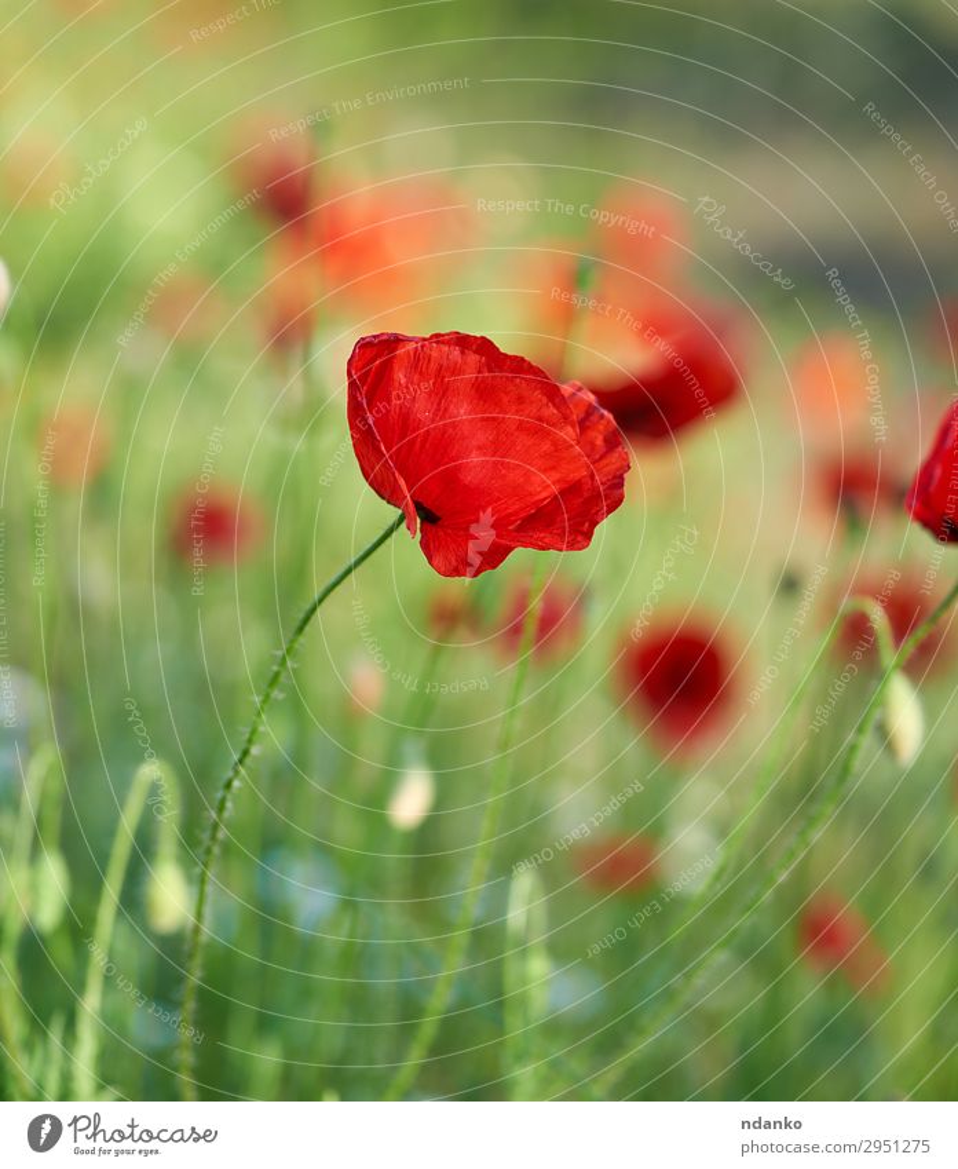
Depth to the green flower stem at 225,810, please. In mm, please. Looks like 396 mm.
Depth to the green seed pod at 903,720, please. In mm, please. About 436 mm.
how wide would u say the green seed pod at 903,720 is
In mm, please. I'd put it at 9 mm.
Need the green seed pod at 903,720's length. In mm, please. Maybe 21 mm.
